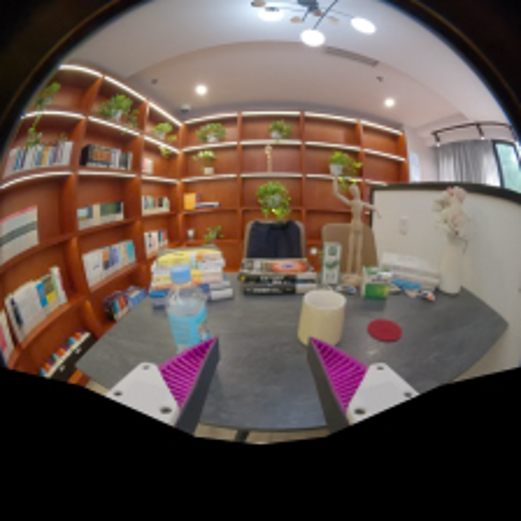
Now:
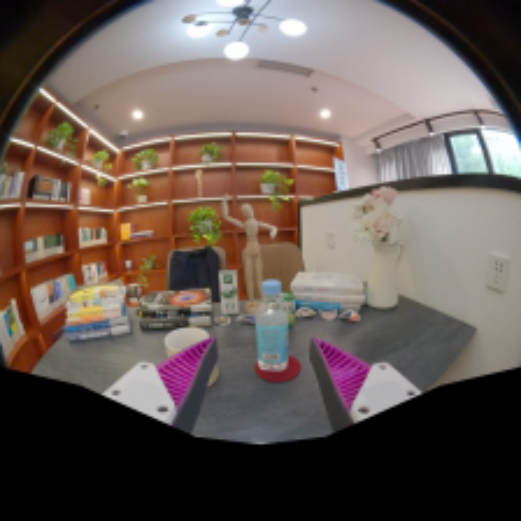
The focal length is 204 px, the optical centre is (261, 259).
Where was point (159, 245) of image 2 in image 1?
[225, 216]
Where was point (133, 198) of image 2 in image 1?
[199, 170]
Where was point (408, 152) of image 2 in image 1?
[463, 150]
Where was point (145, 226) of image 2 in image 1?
[210, 198]
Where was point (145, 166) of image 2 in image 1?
[211, 139]
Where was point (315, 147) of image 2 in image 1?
[380, 133]
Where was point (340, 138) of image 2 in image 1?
[403, 127]
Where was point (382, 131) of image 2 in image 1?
[441, 126]
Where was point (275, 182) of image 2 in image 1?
[343, 164]
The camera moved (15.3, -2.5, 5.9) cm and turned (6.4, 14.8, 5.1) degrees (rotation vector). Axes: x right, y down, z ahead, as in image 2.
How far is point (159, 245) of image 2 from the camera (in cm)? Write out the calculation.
Match in image 1: (225, 216)
Lens distortion: too large to triangulate
Depth ~ 245.6 cm
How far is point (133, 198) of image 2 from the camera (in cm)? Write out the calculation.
Match in image 1: (199, 170)
Lens distortion: too large to triangulate
Depth ~ 227.6 cm
